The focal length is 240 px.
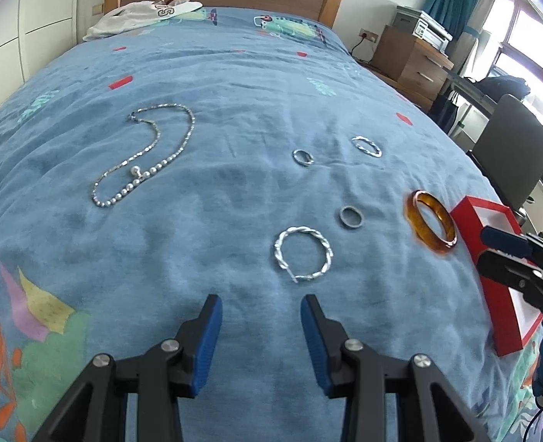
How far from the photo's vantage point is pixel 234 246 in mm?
150

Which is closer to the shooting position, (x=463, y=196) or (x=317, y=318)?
(x=317, y=318)

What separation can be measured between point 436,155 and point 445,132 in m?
1.595

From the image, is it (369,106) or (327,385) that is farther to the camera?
(369,106)

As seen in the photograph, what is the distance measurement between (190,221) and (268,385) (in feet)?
0.369

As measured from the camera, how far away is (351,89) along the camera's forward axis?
1.499ft

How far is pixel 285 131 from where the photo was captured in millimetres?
241

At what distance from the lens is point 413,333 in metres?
0.138

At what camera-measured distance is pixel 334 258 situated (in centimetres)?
16.2

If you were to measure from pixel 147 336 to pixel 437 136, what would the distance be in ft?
2.089

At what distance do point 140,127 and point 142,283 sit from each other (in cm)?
16.5

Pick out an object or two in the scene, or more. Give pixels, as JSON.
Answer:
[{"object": "chair", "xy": [513, 148]}, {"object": "amber bangle", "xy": [430, 221]}, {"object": "red box", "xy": [497, 313]}, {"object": "white garment", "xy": [141, 15]}, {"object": "bead necklace", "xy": [148, 159]}, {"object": "grey ring", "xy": [351, 217]}]

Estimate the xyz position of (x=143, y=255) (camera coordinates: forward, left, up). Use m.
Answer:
(0.129, 0.078, -0.020)

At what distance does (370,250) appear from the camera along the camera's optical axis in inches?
6.75

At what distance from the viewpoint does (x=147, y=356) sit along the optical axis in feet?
0.214

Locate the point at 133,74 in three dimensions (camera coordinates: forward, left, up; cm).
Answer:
(28.5, 21.9, 24.4)

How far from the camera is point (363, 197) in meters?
0.205

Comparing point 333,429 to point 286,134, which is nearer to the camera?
point 333,429
